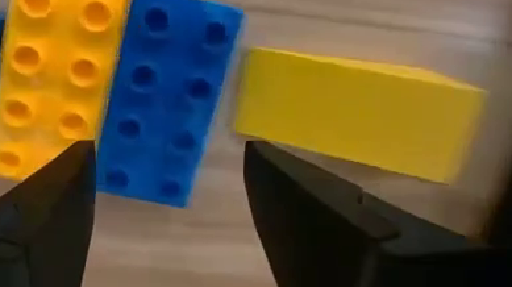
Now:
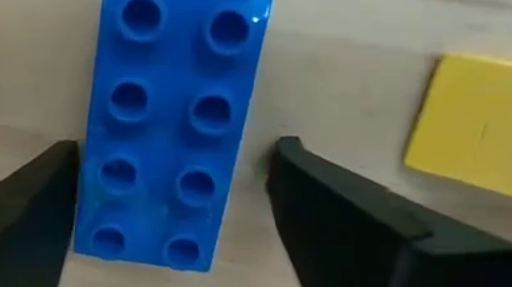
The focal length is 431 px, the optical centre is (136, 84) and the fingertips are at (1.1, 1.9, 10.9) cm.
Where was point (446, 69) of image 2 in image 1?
[253, 60]
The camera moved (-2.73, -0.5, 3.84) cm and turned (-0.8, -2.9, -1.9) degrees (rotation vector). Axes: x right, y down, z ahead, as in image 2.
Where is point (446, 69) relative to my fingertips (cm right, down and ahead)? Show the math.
In image 1: (253, 60)
Lens distortion: small
Corrected for the turn = (253, 60) rotated by (0.8, 2.9, 1.9) degrees = (278, 58)
Disparity in x = 278 - 446 = -168 px
Pixels from centre = 278 - 136 = 142 px
Depth = (focal length · move right - pixels from centre · move ahead) / disparity = (431 · (-2.73) - 142 · 3.84) / (-168) = (-1176.63 - 545.28) / (-168) = -1721.91 / (-168) = 10.2 cm
Right of the camera ≈ 7.5 cm
Down from the camera ≈ -0.4 cm
Offset = (right, down, depth) - fingertips = (7.5, -0.4, 10.2) - (1.1, 1.9, 10.9) = (6.4, -2.3, -0.7) cm
Between the fingers? no
